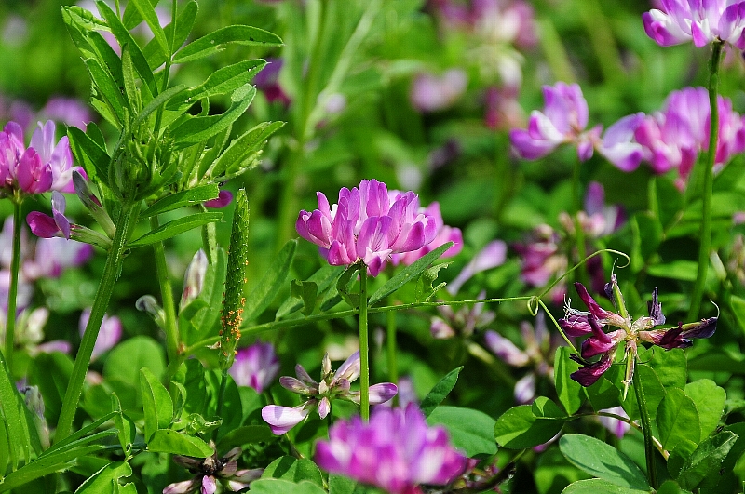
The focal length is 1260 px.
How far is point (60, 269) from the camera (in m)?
0.327
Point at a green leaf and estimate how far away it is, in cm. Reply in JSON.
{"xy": [224, 39], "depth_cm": 22.7}
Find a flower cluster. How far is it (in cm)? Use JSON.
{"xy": [622, 333], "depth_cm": 21.9}
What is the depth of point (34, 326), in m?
0.283
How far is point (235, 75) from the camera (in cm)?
22.2
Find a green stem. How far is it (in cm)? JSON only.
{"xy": [708, 189], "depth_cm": 24.5}
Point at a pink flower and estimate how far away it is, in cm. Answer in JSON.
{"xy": [366, 226], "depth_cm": 21.4}
